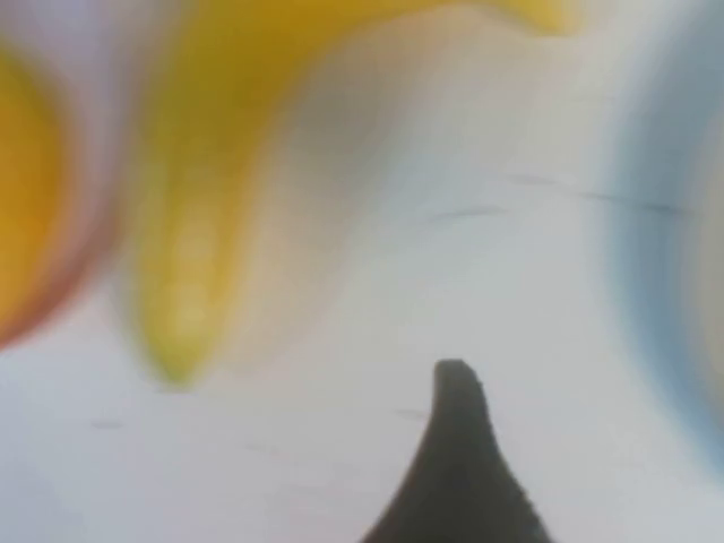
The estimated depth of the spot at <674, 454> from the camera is 218mm.
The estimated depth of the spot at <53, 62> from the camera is 216mm.
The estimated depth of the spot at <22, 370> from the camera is 245mm.
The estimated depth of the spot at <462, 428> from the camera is 90mm.
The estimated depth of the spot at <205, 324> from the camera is 225mm.
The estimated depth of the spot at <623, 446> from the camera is 218mm.
